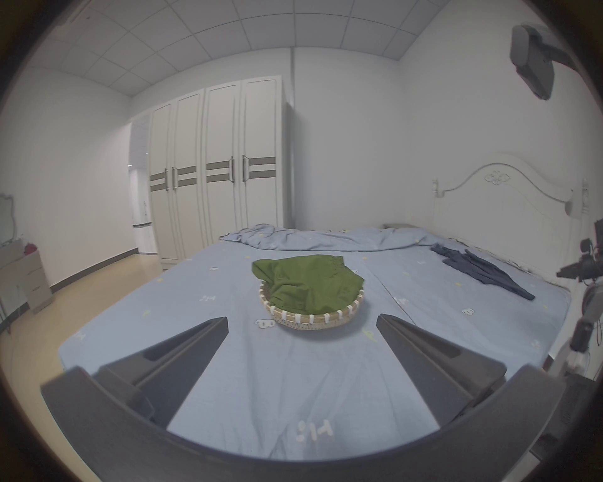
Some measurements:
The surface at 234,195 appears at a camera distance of 143 cm.
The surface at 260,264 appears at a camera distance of 43 cm.
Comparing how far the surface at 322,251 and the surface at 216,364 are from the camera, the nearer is the surface at 216,364.
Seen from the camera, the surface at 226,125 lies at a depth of 124 cm.
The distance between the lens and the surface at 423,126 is 135 cm.
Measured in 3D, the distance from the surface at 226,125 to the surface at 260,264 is 154 cm.
